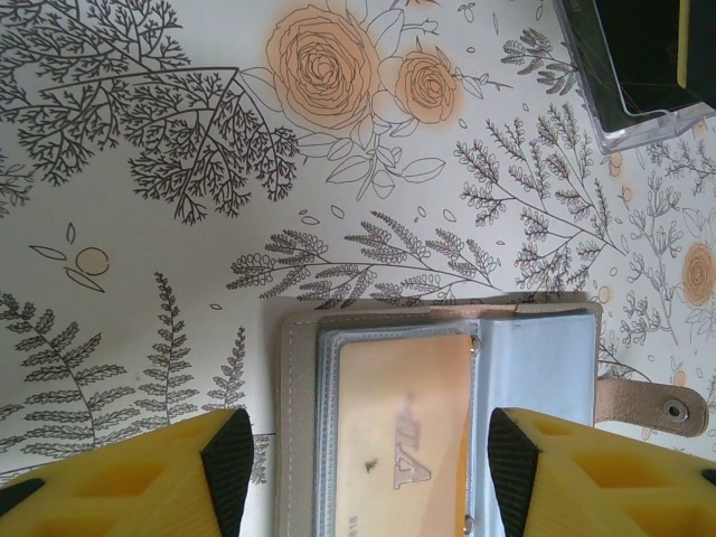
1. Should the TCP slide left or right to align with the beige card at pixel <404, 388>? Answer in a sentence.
To center on the beige card at pixel <404, 388>, the arm must translate right.
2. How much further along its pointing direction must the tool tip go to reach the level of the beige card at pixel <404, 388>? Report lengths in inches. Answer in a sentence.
The fingertips would come level with the beige card at pixel <404, 388> after a forward move of 1.8 in.
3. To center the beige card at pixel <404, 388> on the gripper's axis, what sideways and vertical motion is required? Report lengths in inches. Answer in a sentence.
To line the gripper up with the beige card at pixel <404, 388> in its own frame, it should move 0.5 in right and 1.1 in down.
